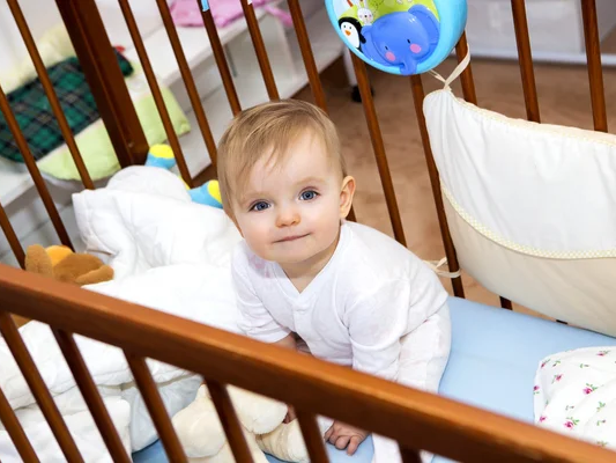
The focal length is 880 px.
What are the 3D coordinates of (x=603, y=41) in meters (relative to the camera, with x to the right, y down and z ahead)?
(0.84, -0.54, 2.48)

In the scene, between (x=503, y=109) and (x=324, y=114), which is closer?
(x=324, y=114)

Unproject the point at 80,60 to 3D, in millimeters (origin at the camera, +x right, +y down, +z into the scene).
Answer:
(-434, -325, 1680)

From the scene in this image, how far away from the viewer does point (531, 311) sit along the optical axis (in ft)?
5.76

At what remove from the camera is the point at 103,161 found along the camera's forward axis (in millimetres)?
1879

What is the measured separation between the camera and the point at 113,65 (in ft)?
5.57

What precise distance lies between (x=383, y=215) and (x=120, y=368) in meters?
0.99

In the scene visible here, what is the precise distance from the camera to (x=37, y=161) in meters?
1.86

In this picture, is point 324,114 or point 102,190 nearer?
point 324,114

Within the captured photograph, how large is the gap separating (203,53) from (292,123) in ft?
3.55

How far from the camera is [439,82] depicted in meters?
2.49

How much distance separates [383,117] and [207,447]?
1.49m

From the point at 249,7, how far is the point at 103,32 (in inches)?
17.7

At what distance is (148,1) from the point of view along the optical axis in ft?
7.23

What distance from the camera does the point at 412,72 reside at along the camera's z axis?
1.16 meters

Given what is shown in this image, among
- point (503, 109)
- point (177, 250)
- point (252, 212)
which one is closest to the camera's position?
point (252, 212)

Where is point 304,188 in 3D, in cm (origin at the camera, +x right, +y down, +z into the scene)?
(0, -5, 106)

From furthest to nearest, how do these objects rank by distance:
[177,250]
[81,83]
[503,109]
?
1. [503,109]
2. [81,83]
3. [177,250]

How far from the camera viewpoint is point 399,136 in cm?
237

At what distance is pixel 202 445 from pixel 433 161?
20.3 inches

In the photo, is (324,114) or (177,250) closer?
(324,114)

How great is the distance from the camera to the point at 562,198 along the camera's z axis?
42.7 inches

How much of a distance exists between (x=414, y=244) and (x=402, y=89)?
2.42ft
